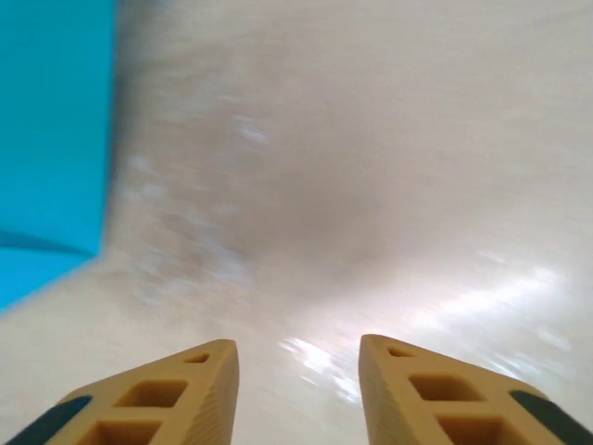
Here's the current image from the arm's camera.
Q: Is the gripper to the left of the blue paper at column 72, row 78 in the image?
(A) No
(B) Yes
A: A
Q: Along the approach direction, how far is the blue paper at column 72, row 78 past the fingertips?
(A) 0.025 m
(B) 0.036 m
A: B
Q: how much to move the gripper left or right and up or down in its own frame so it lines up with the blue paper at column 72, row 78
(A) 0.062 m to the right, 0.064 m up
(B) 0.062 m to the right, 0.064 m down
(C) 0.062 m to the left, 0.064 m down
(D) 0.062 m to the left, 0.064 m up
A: D
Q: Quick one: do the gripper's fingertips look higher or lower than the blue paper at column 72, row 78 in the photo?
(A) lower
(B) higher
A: A
